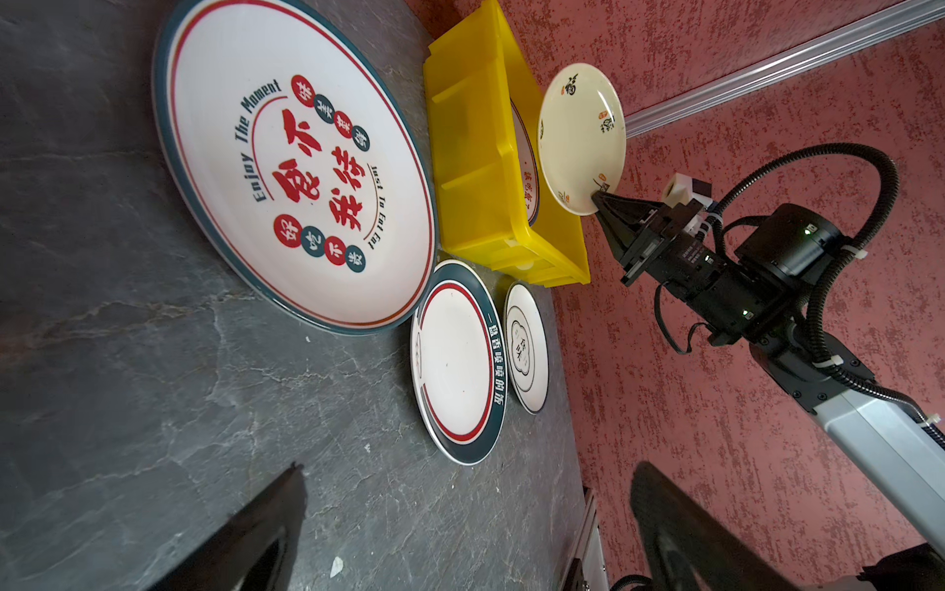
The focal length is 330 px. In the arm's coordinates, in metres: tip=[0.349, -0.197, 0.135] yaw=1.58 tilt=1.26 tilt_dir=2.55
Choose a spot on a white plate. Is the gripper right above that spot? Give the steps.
White plate: pixel (457, 347)
Where the gripper would land: (224, 478)
Error right in the image ≈ 0.188 m
Error up in the image ≈ 0.103 m
Image right, in the arm's axes = (cos(yaw), sin(yaw)) = (cos(1.58), sin(1.58)) = (-0.009, 1.000)
Image up, in the arm's axes = (-sin(yaw), cos(yaw)) = (-1.000, -0.009)
Move = error right * image right + error up * image up = 0.188 * (-0.009, 1.000) + 0.103 * (-1.000, -0.009) = (-0.105, 0.187) m
Target = tip + move = (0.349, -0.197) + (-0.105, 0.187) = (0.244, -0.010) m
Length of the move = sqrt((-0.105)^2 + 0.187^2) = 0.214 m
Lined up (within 0.02 m)? 0.214 >= 0.02, so no
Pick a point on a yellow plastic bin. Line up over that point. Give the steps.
Yellow plastic bin: pixel (477, 75)
Where the gripper would land: (224, 478)
Error right in the image ≈ 0.099 m
Error up in the image ≈ 0.331 m
Image right, in the arm's axes = (cos(yaw), sin(yaw)) = (cos(1.58), sin(1.58)) = (-0.009, 1.000)
Image up, in the arm's axes = (-sin(yaw), cos(yaw)) = (-1.000, -0.009)
Move = error right * image right + error up * image up = 0.099 * (-0.009, 1.000) + 0.331 * (-1.000, -0.009) = (-0.332, 0.096) m
Target = tip + move = (0.349, -0.197) + (-0.332, 0.096) = (0.017, -0.101) m
Length of the move = sqrt((-0.332)^2 + 0.096^2) = 0.346 m
Lined up to begin with (within 0.02 m)? 0.346 >= 0.02, so no
